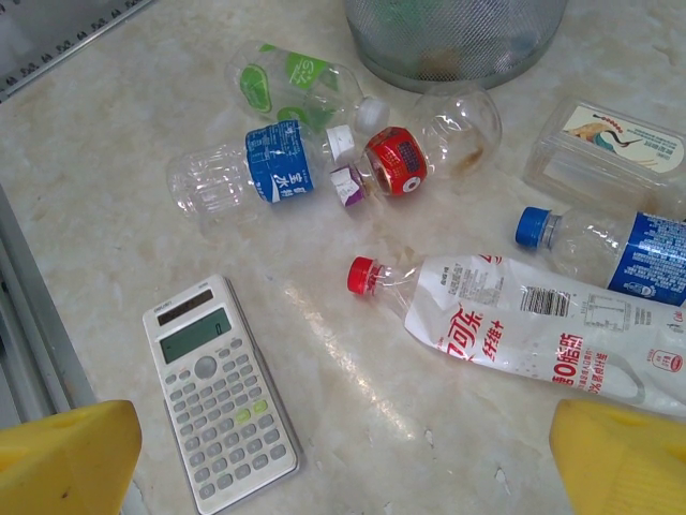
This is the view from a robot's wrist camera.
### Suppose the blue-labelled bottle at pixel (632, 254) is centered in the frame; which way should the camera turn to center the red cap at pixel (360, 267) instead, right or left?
left

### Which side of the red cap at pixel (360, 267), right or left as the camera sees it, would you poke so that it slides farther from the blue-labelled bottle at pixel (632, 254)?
right

